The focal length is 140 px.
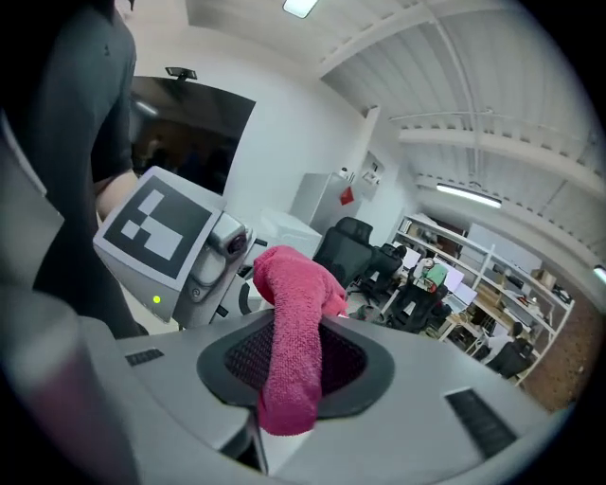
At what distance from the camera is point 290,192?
1.700m

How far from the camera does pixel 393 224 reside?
273.7 cm

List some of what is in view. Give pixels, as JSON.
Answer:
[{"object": "cloth", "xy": [294, 332]}]

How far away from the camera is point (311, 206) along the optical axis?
4.508 ft

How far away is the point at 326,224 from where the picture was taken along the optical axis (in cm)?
139.4

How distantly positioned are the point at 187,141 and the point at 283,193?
113.6 centimetres

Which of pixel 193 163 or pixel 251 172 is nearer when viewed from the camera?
pixel 193 163

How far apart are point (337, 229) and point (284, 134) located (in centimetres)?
120.9

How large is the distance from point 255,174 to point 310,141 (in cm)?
78.2

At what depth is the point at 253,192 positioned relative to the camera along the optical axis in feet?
5.007

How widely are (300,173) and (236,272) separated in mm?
1756

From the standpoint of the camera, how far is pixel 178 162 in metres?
0.710

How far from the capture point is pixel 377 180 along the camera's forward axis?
1.900 meters

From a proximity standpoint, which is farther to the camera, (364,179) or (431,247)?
(431,247)

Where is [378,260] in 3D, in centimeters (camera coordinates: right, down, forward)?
(122.7, 32.7, 203.5)

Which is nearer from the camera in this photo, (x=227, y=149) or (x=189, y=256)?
(x=189, y=256)

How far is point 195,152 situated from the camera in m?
0.735

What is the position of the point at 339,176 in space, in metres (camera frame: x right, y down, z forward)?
(0.371, -0.585, 1.227)
